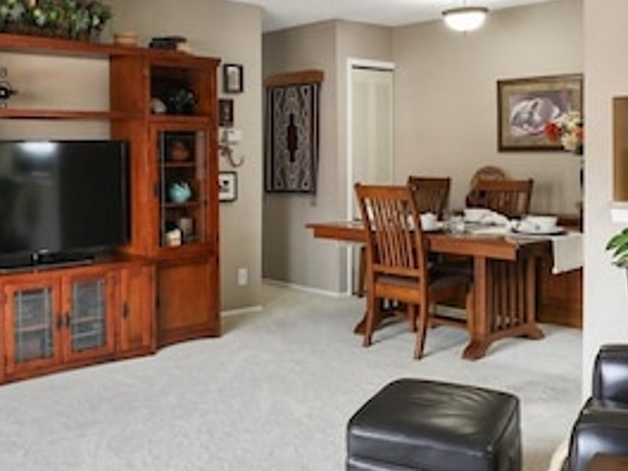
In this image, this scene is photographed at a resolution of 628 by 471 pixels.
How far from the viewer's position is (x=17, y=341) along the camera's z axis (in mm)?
4344

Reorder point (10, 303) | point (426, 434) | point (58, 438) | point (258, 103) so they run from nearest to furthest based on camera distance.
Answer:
point (426, 434) → point (58, 438) → point (10, 303) → point (258, 103)

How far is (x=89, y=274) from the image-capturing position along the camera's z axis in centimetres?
464

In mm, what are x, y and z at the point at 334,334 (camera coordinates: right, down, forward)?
(113, 684, 5668)

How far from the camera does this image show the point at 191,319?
5.32m

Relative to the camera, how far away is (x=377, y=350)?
5.24 metres

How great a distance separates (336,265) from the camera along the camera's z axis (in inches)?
284

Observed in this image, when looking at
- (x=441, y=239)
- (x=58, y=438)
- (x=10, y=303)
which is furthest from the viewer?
(x=441, y=239)

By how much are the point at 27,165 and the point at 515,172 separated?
14.0 feet

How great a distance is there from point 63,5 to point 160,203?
4.65 ft

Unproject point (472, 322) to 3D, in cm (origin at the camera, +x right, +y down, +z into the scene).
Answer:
(98, 54, 526)

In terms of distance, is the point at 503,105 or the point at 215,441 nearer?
the point at 215,441

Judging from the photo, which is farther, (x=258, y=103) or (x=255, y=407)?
(x=258, y=103)

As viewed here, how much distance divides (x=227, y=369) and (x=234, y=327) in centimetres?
115

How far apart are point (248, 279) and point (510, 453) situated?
398 centimetres

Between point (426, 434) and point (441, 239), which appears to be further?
point (441, 239)

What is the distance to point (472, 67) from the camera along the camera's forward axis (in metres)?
7.20

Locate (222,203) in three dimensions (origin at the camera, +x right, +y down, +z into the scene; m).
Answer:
(-0.77, -0.27, 6.32)

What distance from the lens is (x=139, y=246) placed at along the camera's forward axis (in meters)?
4.99

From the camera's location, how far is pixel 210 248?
536 cm

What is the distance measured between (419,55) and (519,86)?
1.06 meters

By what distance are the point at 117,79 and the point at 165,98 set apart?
349 mm

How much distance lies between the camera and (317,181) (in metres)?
7.28
